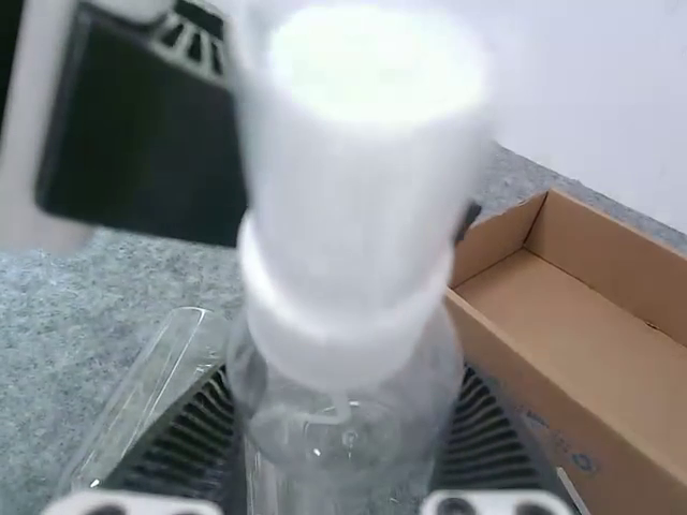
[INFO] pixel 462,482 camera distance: 8.4 cm
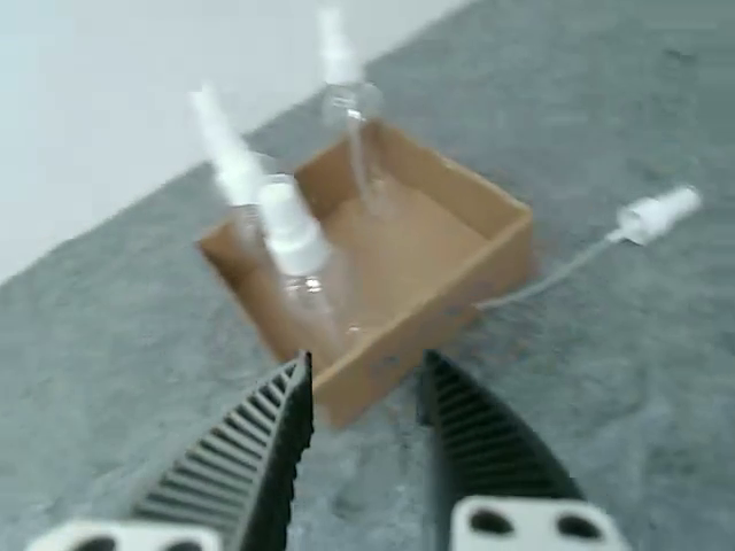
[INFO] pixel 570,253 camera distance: 36.2 cm
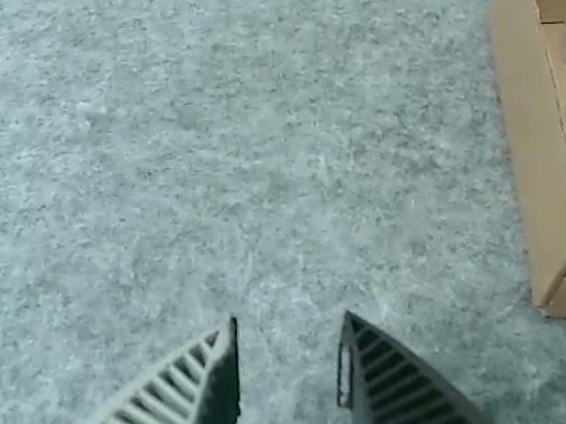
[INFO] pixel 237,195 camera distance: 22.7 cm
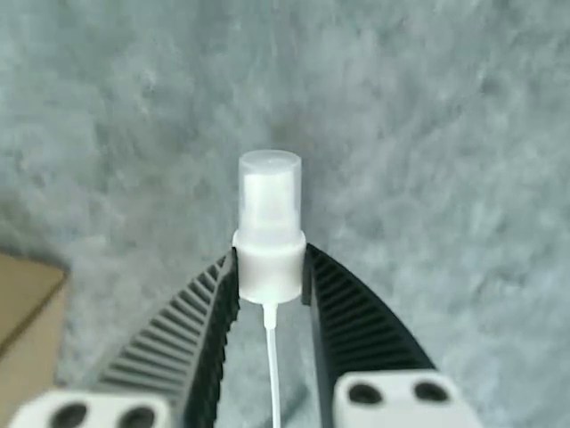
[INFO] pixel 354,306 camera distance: 9.9 cm
